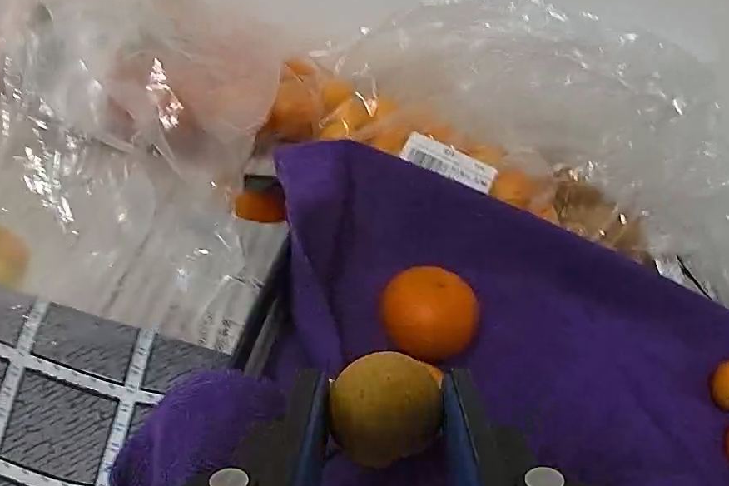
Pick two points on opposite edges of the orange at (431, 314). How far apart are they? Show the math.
True size ≈ 4.3 cm
Edges: (383, 291), (476, 335)
Apparent size = √((476 − 383)² + (335 − 291)²) = 103 px
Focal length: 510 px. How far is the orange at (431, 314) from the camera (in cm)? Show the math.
Depth = focal length × true size ÷ apparent size = 510 × 4.3 ÷ 103 = 21.3 cm
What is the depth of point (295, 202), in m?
0.205
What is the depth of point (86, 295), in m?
0.171
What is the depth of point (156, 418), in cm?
12.5
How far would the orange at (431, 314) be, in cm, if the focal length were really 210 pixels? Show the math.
Depth = focal length × true size ÷ apparent size = 210 × 4.3 ÷ 103 = 8.8 cm
